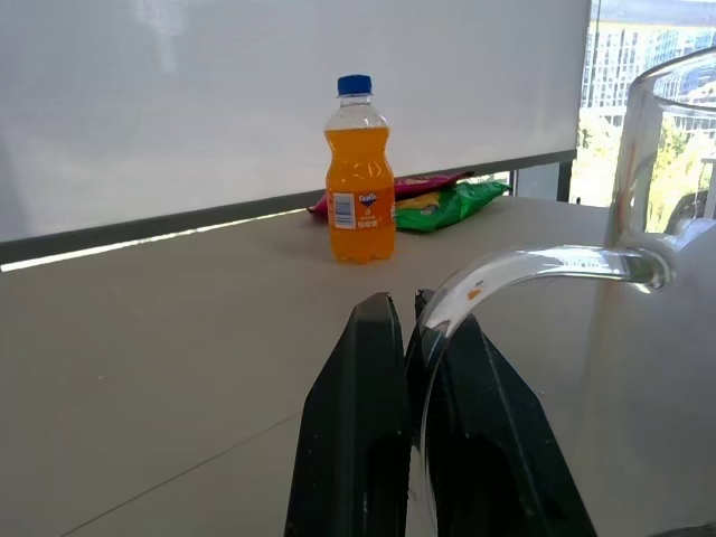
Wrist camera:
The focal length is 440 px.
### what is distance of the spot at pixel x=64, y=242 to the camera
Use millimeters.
576 mm.

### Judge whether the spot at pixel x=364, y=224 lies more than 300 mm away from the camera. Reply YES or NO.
YES

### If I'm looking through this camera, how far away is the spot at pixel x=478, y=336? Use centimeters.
Around 7.3 cm.

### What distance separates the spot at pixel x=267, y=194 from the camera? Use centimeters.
Its depth is about 75.1 cm.

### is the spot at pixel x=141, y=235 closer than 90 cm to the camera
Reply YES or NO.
YES

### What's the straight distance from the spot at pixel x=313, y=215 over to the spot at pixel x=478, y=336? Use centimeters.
About 52.7 cm, straight-line.

